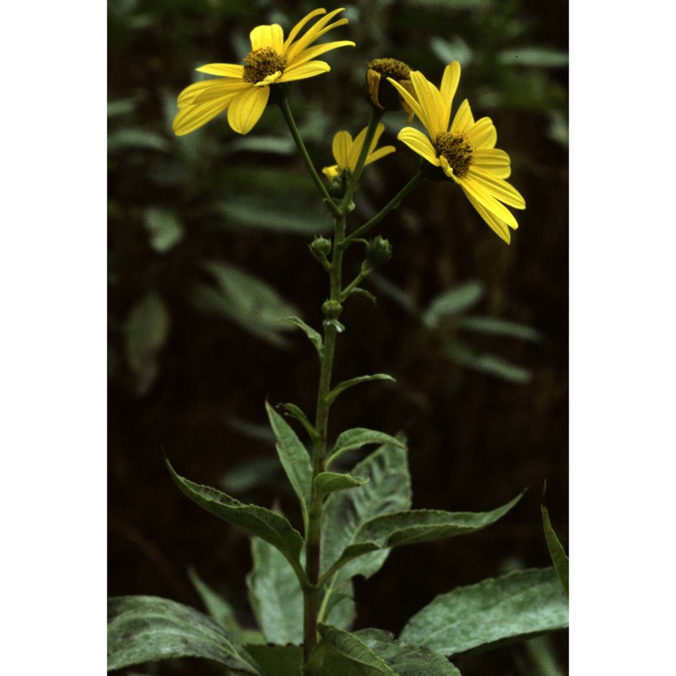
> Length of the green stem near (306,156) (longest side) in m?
0.043
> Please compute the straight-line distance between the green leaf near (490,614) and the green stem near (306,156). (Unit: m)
0.184
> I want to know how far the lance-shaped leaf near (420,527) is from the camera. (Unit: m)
0.415
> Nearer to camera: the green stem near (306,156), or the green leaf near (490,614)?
green stem
